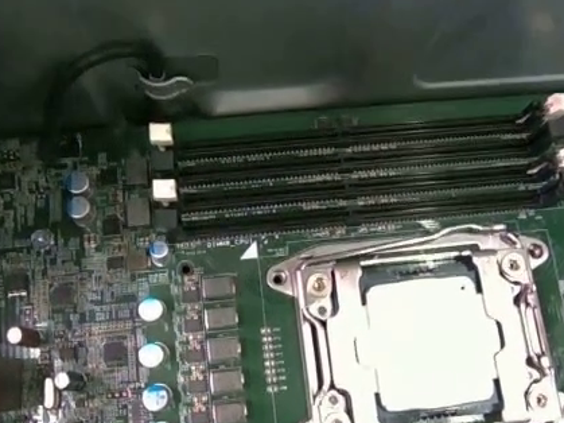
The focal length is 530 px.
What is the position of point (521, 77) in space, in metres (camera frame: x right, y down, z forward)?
(0.090, -0.050, 0.208)

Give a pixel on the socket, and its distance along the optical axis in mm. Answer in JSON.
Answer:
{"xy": [306, 326], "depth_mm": 179}

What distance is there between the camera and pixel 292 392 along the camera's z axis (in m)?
0.175

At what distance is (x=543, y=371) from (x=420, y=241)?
0.195 feet

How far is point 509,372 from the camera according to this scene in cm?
17.6

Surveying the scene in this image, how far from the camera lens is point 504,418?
0.173m

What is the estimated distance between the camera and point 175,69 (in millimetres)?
179

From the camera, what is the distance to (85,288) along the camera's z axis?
0.181m

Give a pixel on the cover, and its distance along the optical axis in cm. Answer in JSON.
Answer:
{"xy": [333, 367], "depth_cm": 17.4}

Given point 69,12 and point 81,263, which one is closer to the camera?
point 69,12

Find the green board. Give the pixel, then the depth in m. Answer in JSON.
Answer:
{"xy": [251, 367], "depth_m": 0.177}

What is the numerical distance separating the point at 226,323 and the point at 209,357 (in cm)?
1.2

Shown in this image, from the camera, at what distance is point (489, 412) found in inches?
6.82

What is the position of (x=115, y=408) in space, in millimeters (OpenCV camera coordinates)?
(-55, 65, 170)

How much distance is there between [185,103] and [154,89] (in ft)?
0.052

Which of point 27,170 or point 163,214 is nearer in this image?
point 163,214

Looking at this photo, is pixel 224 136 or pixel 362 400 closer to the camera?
pixel 362 400

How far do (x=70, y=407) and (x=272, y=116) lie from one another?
12.5cm

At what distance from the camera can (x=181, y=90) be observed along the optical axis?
0.185 metres

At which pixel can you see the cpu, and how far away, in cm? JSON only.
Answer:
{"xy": [424, 340], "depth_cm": 17.6}

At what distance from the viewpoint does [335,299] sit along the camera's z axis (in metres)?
0.181
